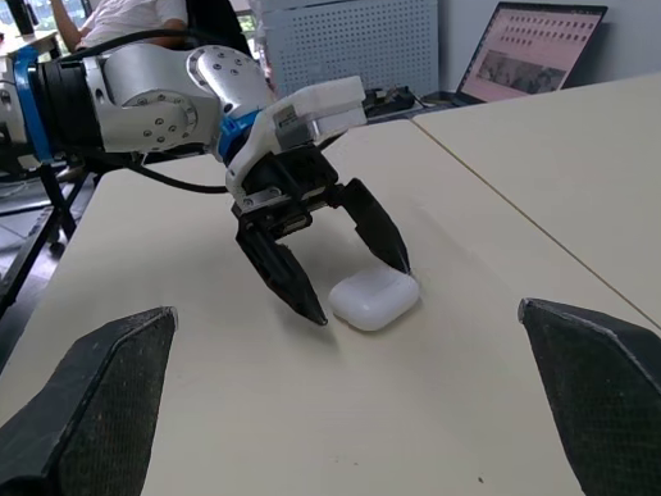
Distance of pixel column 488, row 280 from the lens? 0.333 m
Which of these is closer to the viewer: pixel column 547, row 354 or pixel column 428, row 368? Pixel column 547, row 354
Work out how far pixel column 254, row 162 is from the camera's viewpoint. 0.296 m
